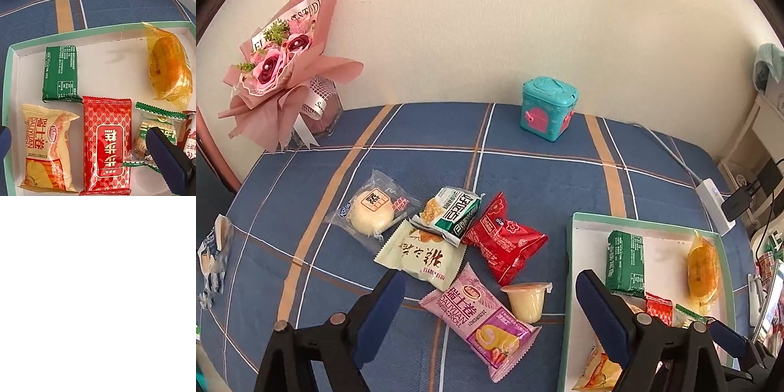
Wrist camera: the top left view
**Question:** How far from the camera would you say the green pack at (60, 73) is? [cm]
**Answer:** Estimated at 19.2 cm.

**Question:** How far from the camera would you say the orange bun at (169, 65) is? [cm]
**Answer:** Estimated at 16.3 cm.

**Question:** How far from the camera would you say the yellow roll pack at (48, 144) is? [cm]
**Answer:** Estimated at 14.6 cm.

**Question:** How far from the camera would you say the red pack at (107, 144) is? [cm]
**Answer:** Estimated at 16.3 cm.

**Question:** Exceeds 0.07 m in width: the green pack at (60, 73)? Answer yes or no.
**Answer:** no

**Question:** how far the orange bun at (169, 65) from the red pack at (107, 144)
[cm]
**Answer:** Just about 11.3 cm.

